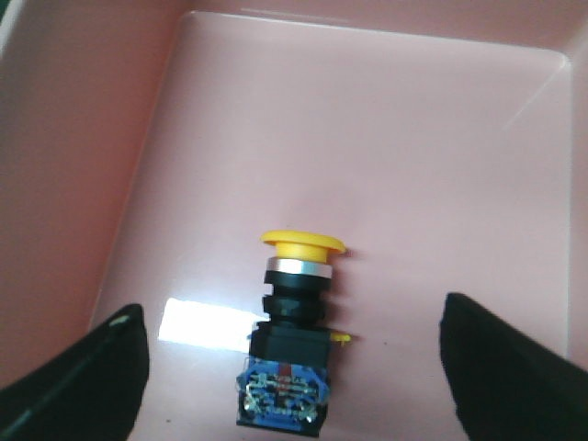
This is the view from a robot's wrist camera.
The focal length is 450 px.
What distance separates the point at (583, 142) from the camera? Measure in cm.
roughly 21.6 centimeters
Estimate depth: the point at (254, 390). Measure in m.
roughly 0.177 meters
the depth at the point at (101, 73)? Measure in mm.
roughly 196 millimeters
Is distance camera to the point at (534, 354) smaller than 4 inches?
yes
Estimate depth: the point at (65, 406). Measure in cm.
roughly 7.5 centimeters
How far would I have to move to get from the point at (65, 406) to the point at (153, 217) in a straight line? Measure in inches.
roughly 6.3 inches
